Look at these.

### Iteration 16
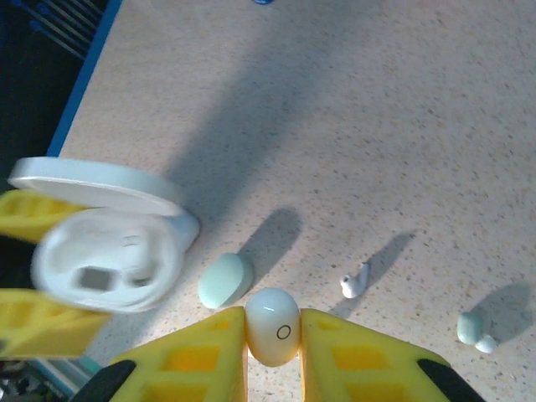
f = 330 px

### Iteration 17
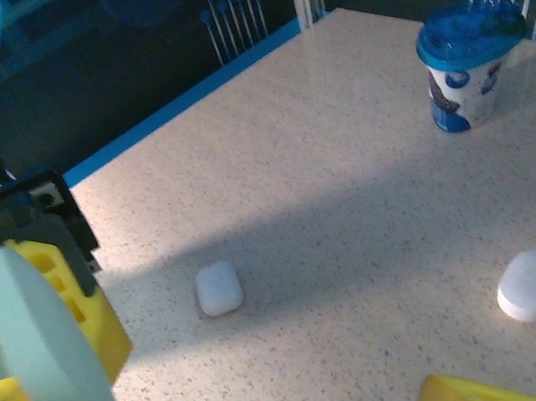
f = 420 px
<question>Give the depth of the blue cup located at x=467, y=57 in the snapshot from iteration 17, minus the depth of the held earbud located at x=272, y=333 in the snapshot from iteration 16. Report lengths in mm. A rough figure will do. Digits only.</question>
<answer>317</answer>
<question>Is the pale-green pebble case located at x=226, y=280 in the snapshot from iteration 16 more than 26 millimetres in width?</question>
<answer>yes</answer>
